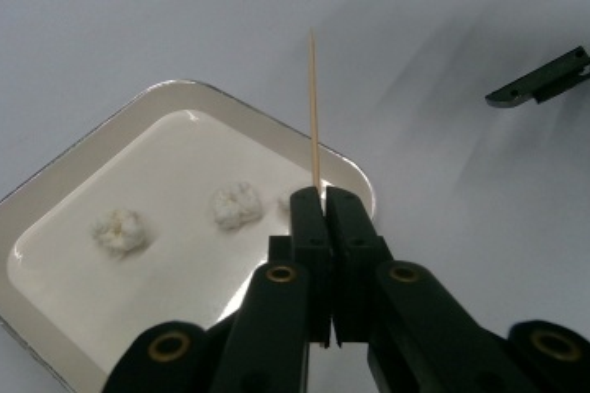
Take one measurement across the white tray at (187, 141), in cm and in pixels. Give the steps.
Real size ≈ 15.3 cm
Edges: (13, 335), (284, 124)
Size in pixels = √((284 − 13)² + (335 − 124)²) = 343 px
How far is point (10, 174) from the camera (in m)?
0.199
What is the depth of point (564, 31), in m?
0.276
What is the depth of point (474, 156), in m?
0.211
